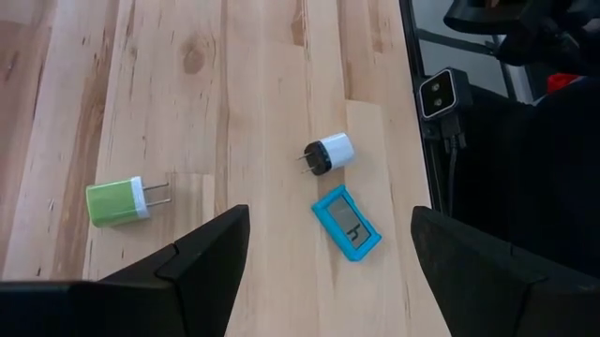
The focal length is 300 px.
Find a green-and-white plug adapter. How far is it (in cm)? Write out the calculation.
Pixel: (117, 206)
Edge pixels: (124, 180), (133, 221)
Span in the image = sqrt((133 - 124)^2 + (221 - 180)^2) = 42 px
True span: about 2.9 cm
Distance = focal length * true span / span in the image = 300 * 2.9 / 42 = 20.7 cm
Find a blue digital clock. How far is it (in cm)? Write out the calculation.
Pixel: (354, 235)
Edge pixels: (326, 195), (367, 252)
Span in the image = sqrt((367 - 326)^2 + (252 - 195)^2) = 70 px
True span: about 6.2 cm
Distance = focal length * true span / span in the image = 300 * 6.2 / 70 = 26.6 cm
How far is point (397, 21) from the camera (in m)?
0.39
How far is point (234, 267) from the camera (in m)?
0.09
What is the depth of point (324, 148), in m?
0.27
